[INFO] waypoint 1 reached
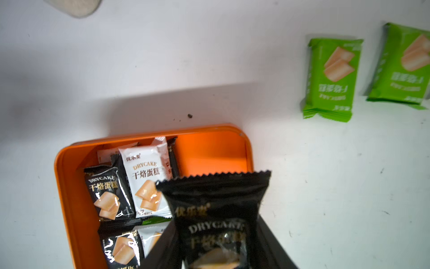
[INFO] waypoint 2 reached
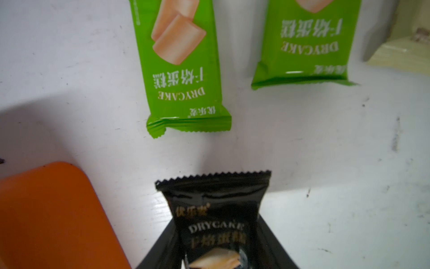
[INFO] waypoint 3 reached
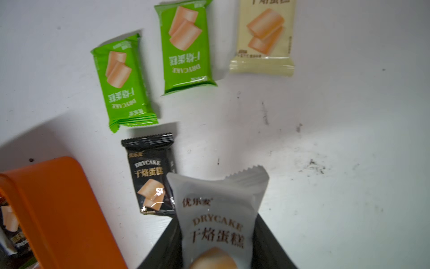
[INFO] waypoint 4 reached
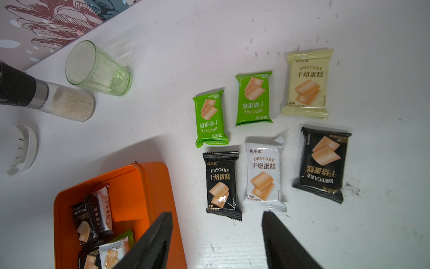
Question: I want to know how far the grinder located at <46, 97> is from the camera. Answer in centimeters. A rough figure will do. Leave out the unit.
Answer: 26

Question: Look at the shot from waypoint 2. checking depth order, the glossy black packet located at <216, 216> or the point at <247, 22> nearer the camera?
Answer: glossy black packet located at <216, 216>

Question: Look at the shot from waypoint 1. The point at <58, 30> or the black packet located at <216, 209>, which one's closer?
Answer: black packet located at <216, 209>

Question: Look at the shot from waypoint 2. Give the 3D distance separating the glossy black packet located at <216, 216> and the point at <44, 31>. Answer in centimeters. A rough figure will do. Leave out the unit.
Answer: 15

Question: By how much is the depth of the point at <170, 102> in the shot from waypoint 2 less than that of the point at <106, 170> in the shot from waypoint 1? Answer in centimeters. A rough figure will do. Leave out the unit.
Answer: 7

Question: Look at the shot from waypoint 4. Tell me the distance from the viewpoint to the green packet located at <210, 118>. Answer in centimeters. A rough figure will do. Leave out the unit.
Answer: 23

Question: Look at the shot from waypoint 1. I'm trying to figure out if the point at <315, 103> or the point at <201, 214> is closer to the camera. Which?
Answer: point at <201, 214>

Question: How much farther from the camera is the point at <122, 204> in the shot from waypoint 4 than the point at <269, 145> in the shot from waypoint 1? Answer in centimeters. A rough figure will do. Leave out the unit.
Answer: 9

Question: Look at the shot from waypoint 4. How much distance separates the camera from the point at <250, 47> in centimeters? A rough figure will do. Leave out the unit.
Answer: 25

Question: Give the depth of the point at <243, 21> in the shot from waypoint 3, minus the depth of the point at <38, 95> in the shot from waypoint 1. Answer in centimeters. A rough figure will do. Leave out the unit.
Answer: -7

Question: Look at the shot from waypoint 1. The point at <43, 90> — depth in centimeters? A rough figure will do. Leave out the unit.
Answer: 19

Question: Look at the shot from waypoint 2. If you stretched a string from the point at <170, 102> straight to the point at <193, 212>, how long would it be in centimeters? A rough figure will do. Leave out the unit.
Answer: 6

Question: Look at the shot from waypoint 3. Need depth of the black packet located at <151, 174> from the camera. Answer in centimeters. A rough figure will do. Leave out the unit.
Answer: 15

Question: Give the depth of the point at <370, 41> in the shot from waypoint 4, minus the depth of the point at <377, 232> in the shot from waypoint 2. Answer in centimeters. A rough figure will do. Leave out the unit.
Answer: 9

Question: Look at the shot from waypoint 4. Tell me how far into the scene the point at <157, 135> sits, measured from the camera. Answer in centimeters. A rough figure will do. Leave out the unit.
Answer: 27

